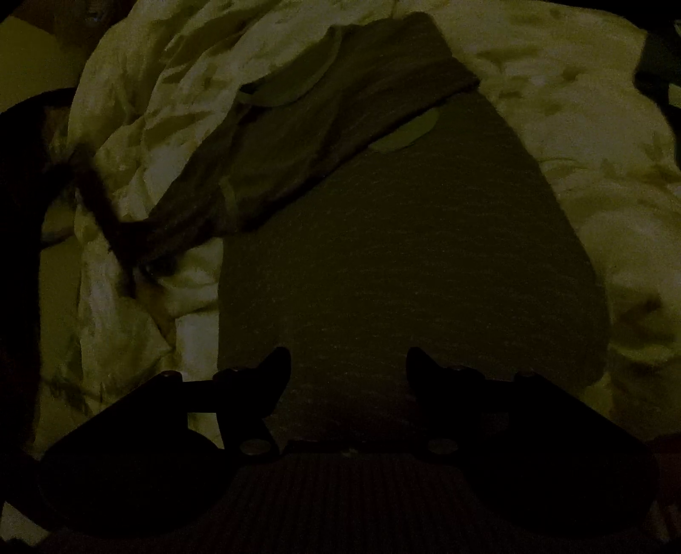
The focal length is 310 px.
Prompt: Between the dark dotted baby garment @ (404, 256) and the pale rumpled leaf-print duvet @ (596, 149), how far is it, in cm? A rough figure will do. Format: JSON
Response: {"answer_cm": 20}

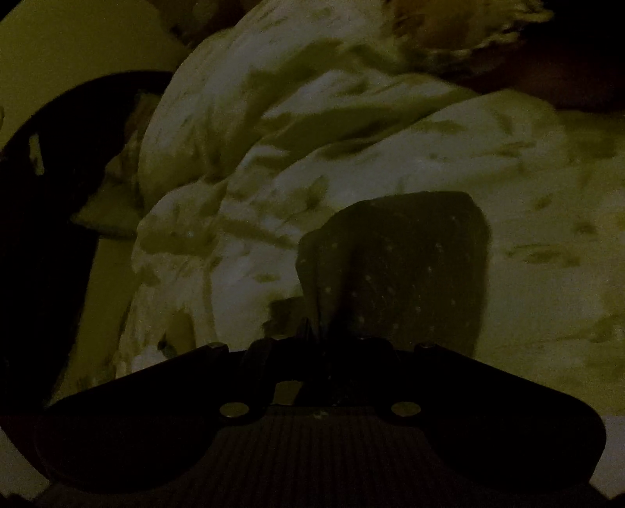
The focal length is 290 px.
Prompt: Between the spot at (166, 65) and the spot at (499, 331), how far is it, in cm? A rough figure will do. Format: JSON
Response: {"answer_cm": 160}

